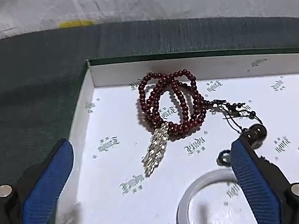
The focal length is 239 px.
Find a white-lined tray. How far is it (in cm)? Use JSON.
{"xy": [222, 63], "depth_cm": 23.2}
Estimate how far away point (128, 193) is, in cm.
15.9
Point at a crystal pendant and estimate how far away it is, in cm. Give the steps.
Pixel: (157, 148)
Edge pixels: (145, 176), (165, 127)
Apparent span = √((165 - 145)² + (176 - 127)²) = 53 px
Physical span ≈ 4.2 cm
Distance from the camera = focal length · physical span / apparent span = 239 · 4.2 / 53 = 18.9 cm
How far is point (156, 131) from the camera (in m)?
0.191
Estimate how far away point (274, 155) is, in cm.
17.2
